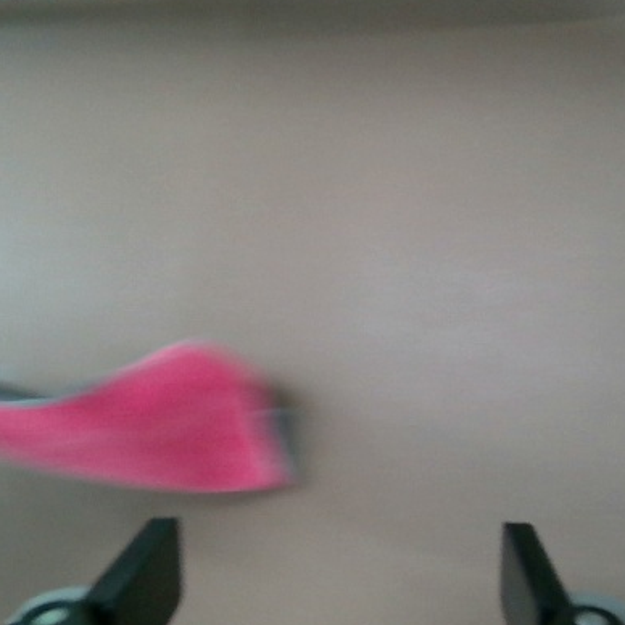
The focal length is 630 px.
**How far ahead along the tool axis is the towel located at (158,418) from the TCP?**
around 27.7cm

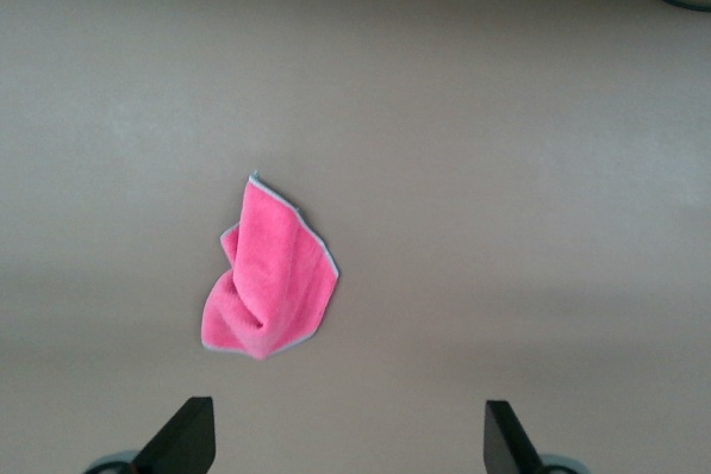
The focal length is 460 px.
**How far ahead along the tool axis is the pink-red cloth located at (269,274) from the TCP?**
around 34.0cm

